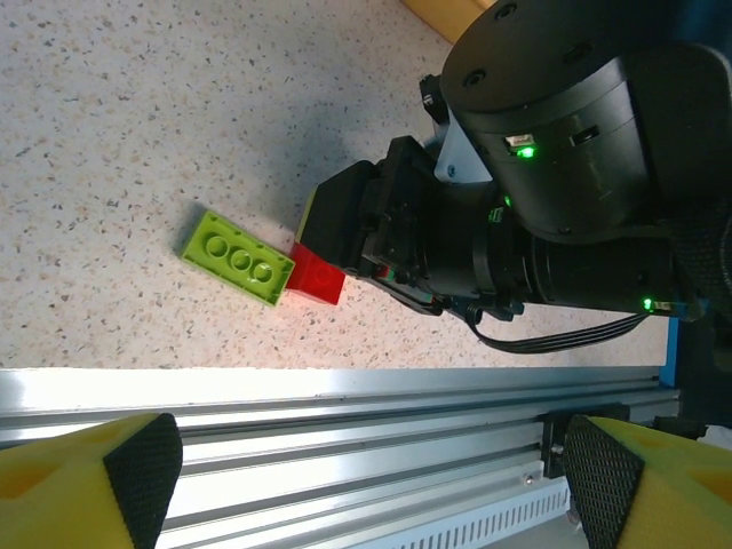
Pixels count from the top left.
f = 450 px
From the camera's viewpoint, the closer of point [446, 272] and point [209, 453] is point [446, 272].
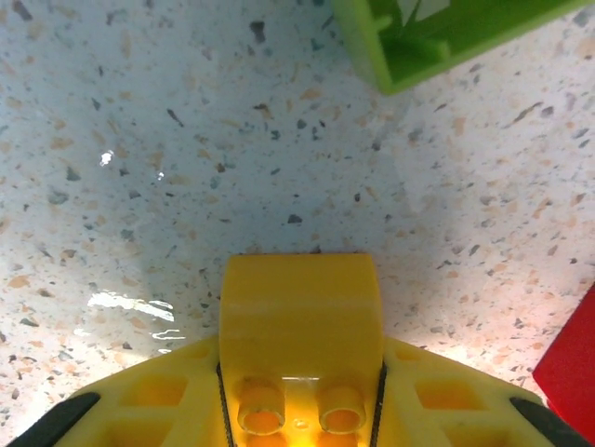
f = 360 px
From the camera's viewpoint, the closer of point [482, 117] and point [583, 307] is point [482, 117].
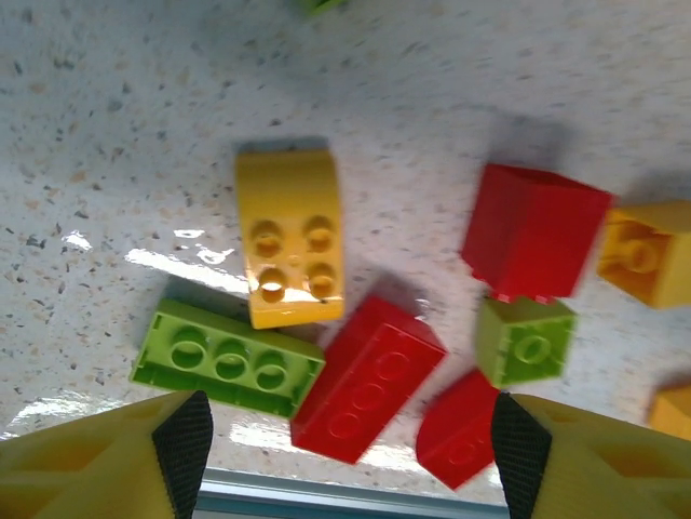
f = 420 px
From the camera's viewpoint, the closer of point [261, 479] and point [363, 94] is point [363, 94].
